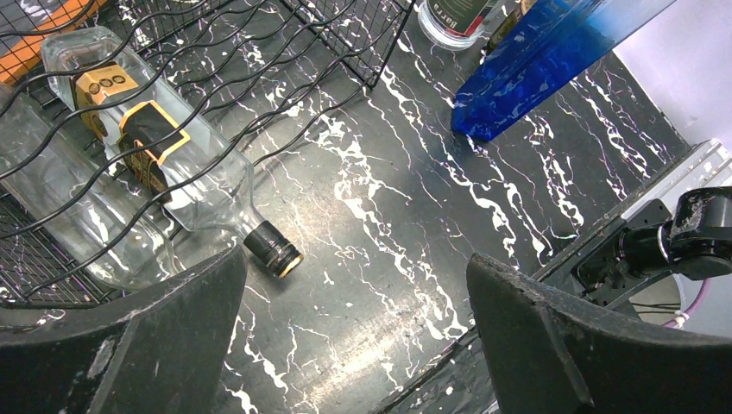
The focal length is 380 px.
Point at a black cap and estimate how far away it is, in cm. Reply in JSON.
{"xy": [280, 256], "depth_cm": 31.8}
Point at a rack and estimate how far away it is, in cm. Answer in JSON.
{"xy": [356, 26], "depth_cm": 48.6}
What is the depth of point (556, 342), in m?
0.08
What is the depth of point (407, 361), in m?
0.39
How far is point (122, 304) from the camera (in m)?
0.09
